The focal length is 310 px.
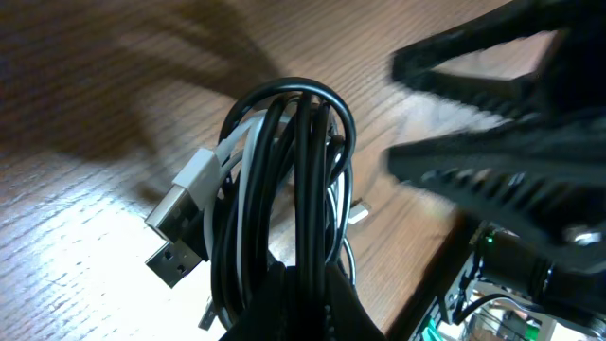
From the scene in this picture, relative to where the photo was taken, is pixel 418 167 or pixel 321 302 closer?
pixel 321 302

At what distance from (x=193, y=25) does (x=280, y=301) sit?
0.408 ft

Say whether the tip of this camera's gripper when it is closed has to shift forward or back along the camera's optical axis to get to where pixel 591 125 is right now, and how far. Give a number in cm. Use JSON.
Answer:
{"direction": "back", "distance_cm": 2.3}

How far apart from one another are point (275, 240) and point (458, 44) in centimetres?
14.4

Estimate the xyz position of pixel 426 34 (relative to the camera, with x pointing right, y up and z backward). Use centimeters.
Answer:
(10.4, 11.7, -26.3)

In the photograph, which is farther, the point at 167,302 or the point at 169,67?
the point at 167,302

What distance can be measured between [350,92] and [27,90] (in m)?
0.170

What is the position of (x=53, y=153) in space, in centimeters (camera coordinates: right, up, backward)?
(-9.4, 0.6, -11.3)

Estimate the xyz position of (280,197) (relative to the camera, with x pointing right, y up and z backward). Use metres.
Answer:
(-0.015, -0.016, -0.192)

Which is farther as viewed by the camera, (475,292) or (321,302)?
(475,292)

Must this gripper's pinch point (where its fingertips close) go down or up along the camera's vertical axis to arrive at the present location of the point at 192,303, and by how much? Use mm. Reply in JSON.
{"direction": "down", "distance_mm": 38}

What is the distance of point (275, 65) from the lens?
169mm

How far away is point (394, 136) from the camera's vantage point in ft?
0.857

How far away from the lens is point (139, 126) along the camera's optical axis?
0.131m

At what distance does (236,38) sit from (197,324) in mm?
154

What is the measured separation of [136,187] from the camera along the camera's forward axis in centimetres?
13.5

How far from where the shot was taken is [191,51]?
0.454ft

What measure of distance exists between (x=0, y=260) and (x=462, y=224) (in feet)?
1.396

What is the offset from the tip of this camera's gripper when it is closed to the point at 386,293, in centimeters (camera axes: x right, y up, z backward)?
(8.2, -8.9, -21.2)

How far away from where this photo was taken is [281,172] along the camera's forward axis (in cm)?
10.2

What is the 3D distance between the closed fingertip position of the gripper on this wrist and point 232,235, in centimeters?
2.9

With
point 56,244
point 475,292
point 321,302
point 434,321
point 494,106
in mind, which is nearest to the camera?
point 321,302

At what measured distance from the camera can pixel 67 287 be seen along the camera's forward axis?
125mm

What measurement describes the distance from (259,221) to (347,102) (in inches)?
5.54

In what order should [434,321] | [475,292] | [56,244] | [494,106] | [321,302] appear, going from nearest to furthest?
[321,302] → [56,244] → [494,106] → [434,321] → [475,292]

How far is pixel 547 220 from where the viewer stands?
0.098 meters

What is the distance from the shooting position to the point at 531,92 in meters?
0.131
